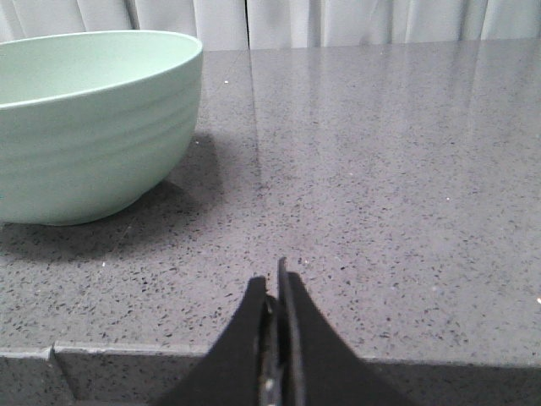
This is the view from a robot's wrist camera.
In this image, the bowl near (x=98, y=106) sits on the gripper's left.
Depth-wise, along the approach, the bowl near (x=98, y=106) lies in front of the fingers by 4.1 inches.
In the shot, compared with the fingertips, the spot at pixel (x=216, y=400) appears lower.
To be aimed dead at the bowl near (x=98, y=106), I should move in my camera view up.
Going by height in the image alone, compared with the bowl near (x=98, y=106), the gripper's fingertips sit lower.
